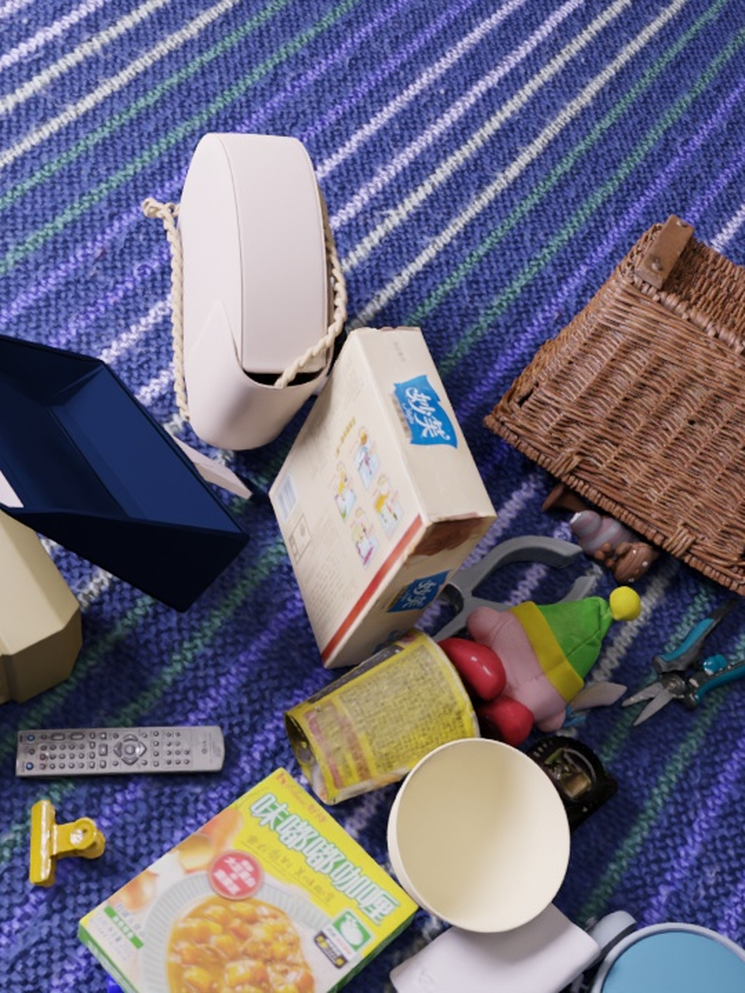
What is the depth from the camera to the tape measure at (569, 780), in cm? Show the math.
Opposite edges: (542, 738), (589, 816)
Actual size parallel to the image plane ≈ 6.5 cm
Size in the image = √((589 - 542)² + (816 - 738)²) = 91 px
Focal length ≈ 1270 px
Distance = focal length × actual size / size in the image = 1270 × 6.5 / 91 = 90.7 cm
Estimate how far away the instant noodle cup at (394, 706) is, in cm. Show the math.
Opposite edges: (298, 764), (458, 674)
Actual size parallel to the image plane ≈ 12.4 cm
Size in the image = √((458 - 298)² + (764 - 674)²) = 184 px
Distance = focal length × actual size / size in the image = 1270 × 12.4 / 184 = 85.6 cm
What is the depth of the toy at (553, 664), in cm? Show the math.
Opposite edges: (466, 630), (641, 604)
Actual size parallel to the image plane ≈ 12.6 cm
Size in the image = √((641 - 466)² + (630 - 604)²) = 177 px
Distance = focal length × actual size / size in the image = 1270 × 12.6 / 177 = 90.4 cm
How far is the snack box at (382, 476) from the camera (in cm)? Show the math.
Opposite edges: (334, 361), (421, 619)
Actual size parallel to the image plane ≈ 18.8 cm
Size in the image = √((421 - 334)² + (619 - 361)²) = 272 px
Distance = focal length × actual size / size in the image = 1270 × 18.8 / 272 = 87.8 cm
